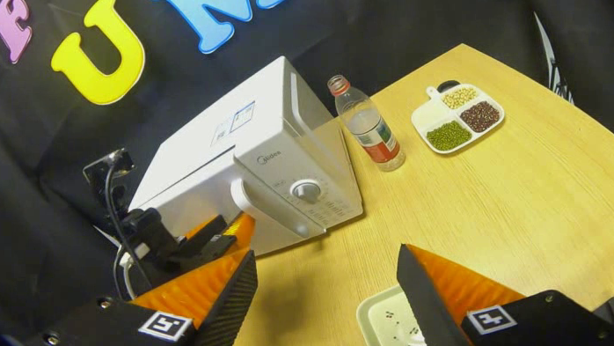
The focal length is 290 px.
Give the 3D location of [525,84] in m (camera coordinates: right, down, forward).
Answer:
(0.424, -0.179, 0.398)

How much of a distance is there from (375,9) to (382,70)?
190 mm

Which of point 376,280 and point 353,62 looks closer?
point 376,280

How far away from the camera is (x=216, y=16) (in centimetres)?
58.4

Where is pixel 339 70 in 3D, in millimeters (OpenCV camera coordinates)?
(85, -300, 687)

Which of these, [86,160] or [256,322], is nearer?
[256,322]

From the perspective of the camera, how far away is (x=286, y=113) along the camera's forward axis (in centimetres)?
35.9

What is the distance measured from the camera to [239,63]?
2.191 feet

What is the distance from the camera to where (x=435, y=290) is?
0.101 meters

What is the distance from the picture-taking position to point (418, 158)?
1.549 feet

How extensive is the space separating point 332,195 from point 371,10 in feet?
1.739

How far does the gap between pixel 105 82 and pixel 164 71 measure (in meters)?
0.198

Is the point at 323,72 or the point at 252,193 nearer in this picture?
the point at 252,193

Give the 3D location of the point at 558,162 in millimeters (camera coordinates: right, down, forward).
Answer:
(363, 0, 288)

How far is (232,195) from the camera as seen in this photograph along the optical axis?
0.361 metres

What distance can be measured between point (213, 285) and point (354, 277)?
33.0cm

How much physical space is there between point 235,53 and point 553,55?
1004mm

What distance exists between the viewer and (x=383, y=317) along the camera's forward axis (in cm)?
32.9

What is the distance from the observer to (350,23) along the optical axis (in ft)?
1.975

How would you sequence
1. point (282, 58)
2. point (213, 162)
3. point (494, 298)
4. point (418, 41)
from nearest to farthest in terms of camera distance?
point (494, 298), point (213, 162), point (282, 58), point (418, 41)

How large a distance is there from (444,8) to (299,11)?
1.286ft

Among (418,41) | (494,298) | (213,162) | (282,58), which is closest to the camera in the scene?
(494,298)

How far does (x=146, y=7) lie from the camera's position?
1.709ft
